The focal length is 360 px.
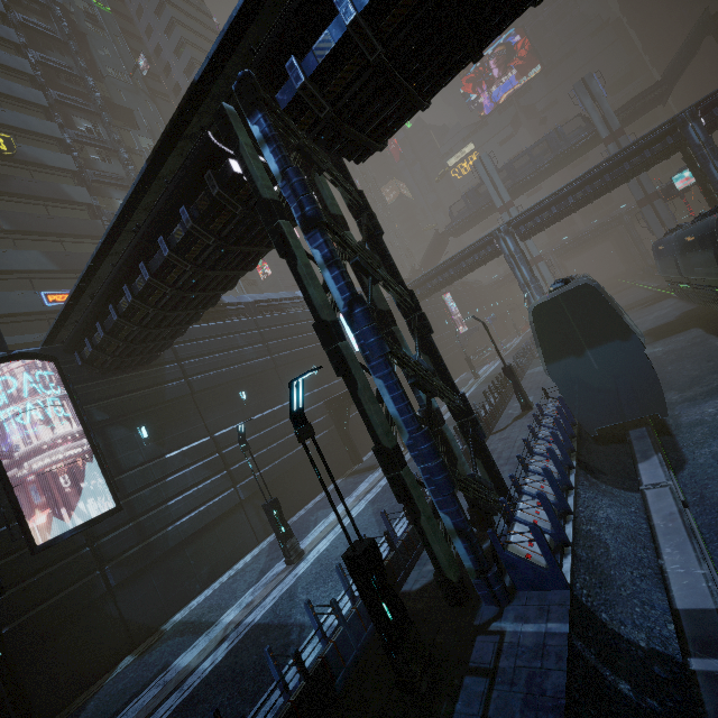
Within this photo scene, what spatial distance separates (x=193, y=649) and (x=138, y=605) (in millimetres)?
4182

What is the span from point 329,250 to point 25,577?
47.3 feet

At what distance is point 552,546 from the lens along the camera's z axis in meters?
7.56

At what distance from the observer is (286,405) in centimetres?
2261

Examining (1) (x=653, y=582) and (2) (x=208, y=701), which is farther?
(2) (x=208, y=701)

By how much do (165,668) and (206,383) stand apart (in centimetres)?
1180

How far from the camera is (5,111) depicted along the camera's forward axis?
2647cm

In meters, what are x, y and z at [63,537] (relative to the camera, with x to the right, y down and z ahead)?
(-9.71, 5.88, 11.80)

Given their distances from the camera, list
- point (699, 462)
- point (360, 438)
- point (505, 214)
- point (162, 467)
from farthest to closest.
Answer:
point (505, 214) → point (360, 438) → point (162, 467) → point (699, 462)

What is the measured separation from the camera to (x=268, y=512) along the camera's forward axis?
13.7 metres

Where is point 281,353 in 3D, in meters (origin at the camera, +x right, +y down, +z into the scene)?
(-5.23, -0.34, 24.09)

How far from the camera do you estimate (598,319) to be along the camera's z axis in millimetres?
11555

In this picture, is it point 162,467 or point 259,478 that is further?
point 259,478

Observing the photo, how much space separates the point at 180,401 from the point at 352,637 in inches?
556

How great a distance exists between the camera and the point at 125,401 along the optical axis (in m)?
15.8

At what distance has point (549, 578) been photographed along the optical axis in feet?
22.1

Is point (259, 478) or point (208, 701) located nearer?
point (208, 701)

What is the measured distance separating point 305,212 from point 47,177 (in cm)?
3186

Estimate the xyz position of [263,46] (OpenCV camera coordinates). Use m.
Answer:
(-1.85, -6.03, 6.93)

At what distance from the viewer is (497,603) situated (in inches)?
272

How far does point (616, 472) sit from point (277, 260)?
42465 millimetres

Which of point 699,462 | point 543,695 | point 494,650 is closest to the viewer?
point 543,695

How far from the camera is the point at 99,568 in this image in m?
13.3
